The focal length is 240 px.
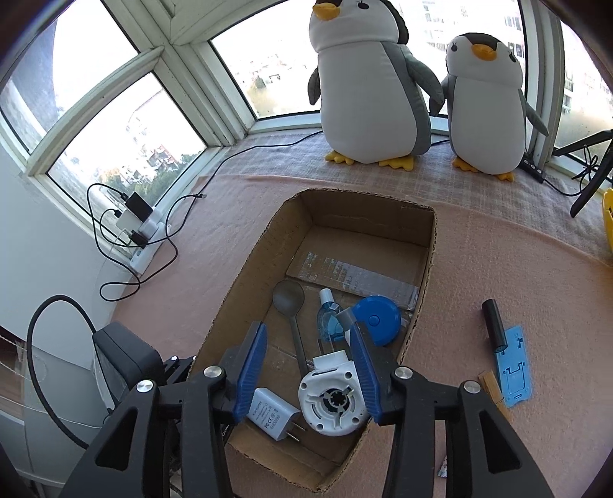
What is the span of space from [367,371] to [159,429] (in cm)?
8.1

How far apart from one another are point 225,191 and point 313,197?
0.267m

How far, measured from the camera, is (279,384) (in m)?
0.223

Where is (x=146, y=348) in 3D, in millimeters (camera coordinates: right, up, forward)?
(-102, -52, 118)

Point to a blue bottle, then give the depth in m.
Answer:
[329, 321], 0.220 m

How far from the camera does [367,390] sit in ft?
0.264

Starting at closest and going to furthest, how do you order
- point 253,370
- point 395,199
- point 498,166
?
point 253,370 → point 395,199 → point 498,166

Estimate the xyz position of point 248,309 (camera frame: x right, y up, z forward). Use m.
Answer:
(-0.065, -0.047, 0.250)

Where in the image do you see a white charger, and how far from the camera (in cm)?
[270,412], 18.6 cm

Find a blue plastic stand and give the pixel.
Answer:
(513, 371)

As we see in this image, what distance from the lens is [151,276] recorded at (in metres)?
0.402

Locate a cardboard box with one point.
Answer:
(428,245)

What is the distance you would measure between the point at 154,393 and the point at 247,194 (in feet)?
1.309

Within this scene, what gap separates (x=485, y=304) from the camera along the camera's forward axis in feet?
0.589

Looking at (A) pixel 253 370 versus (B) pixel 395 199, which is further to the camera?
(B) pixel 395 199

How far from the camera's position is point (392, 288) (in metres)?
0.232

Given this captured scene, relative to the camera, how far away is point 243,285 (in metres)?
0.240

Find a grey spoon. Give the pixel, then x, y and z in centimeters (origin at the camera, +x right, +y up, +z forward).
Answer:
(289, 298), at (-2.0, -3.6, 25.8)

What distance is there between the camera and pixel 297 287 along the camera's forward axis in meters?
0.264

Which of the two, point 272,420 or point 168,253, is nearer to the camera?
point 272,420

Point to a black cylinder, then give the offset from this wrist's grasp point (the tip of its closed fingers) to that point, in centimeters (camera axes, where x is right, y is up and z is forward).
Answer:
(493, 326), offset (16.8, -1.8, 3.2)

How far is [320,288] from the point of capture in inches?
10.35

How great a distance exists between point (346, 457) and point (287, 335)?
143 mm
